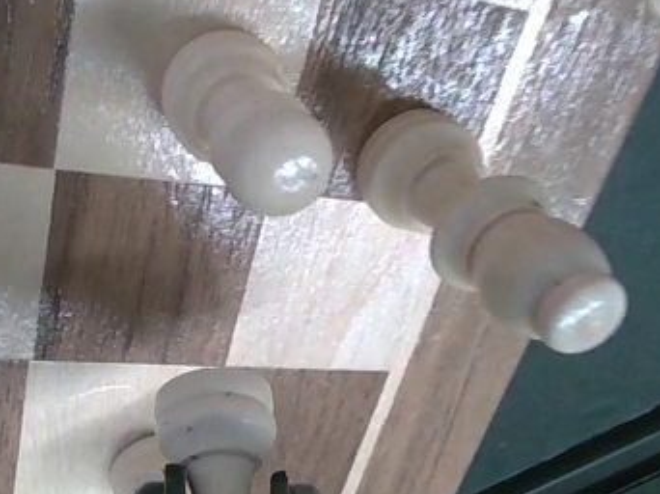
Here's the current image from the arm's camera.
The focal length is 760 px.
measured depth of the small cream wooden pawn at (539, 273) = 3.0in
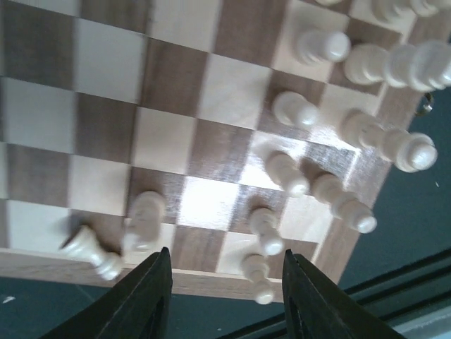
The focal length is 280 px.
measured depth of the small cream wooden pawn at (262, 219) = 6.0in
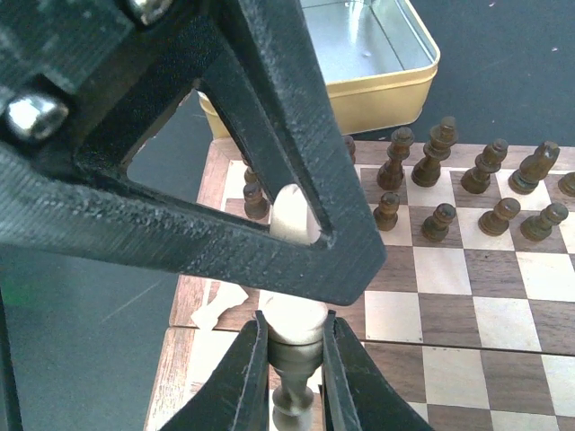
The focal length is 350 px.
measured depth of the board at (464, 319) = 7.6in
